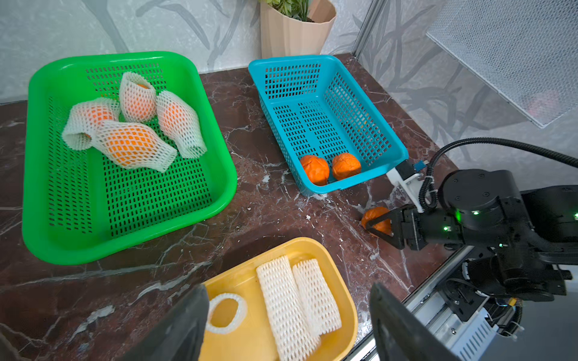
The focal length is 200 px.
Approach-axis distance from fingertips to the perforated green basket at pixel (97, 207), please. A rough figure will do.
23 cm
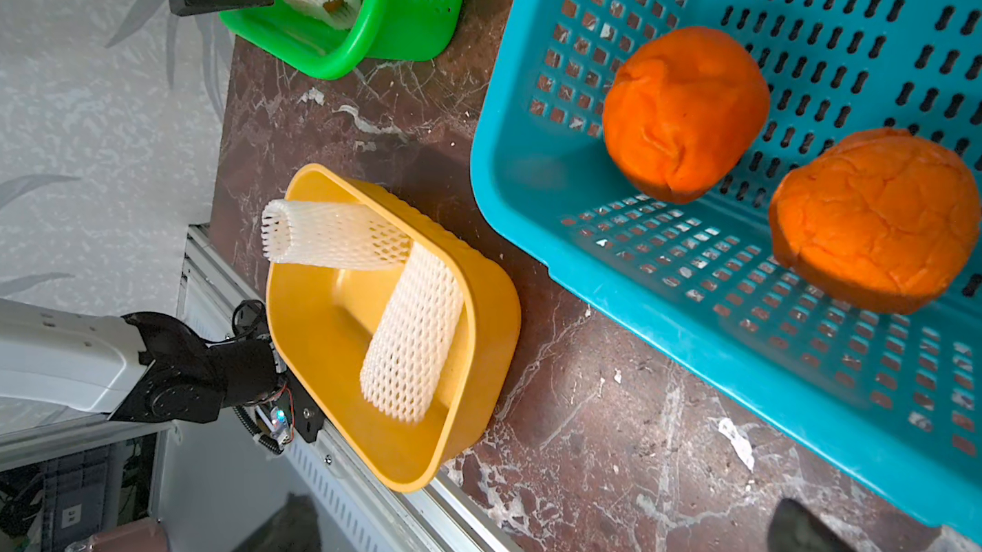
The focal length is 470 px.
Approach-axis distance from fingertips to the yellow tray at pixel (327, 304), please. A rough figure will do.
32 cm
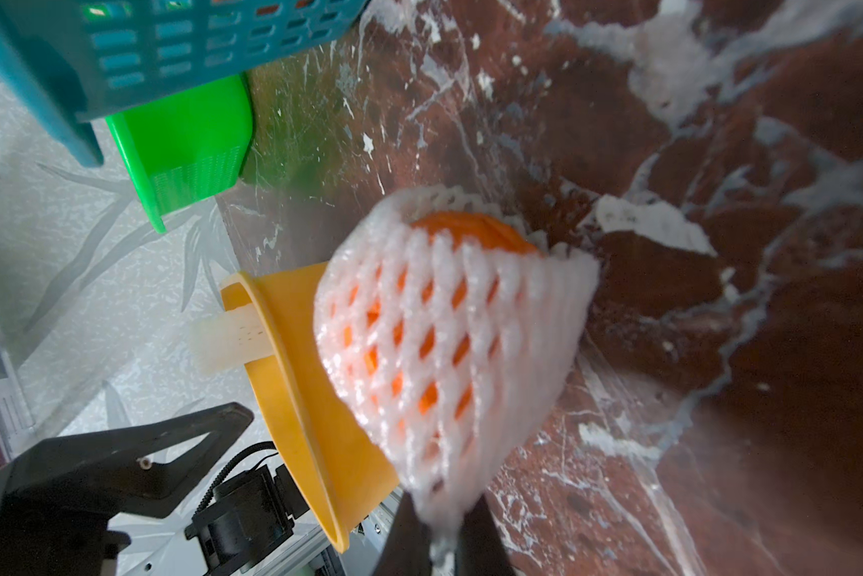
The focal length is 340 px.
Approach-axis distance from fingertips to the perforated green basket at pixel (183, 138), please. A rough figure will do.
21 cm
